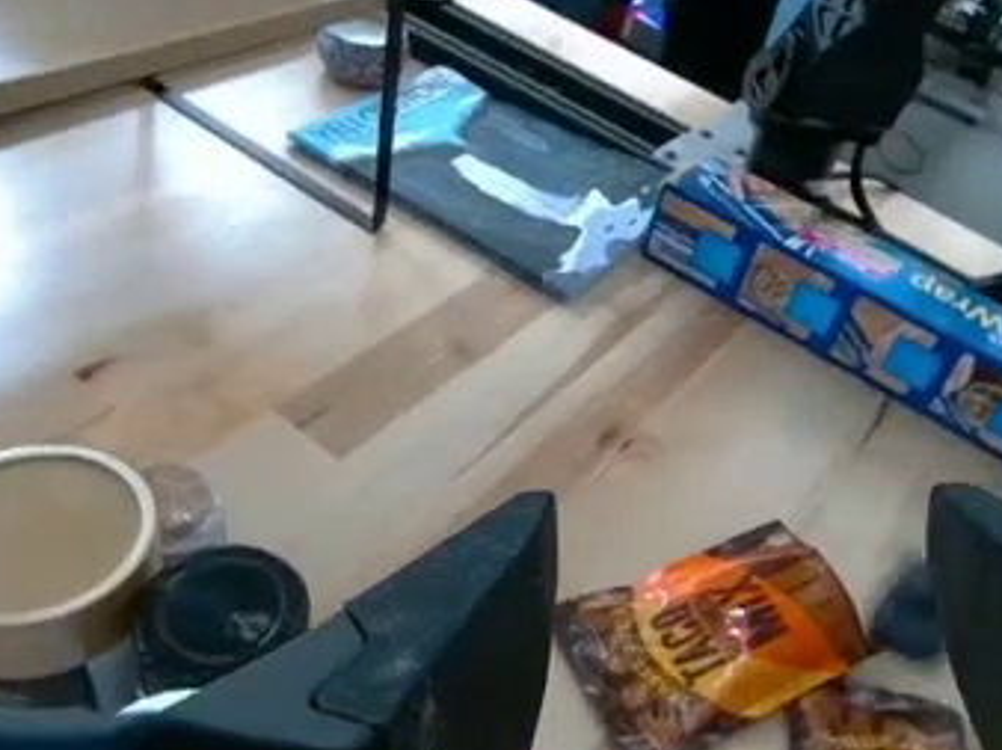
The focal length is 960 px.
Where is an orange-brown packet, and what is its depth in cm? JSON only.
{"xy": [701, 647], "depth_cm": 38.9}
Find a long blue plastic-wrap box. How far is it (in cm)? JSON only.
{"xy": [890, 315], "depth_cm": 54.0}
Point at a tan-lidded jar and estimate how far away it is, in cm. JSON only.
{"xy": [28, 532], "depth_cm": 24.6}
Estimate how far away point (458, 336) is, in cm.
50.9
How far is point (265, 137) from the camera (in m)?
0.599
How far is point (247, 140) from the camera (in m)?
0.592
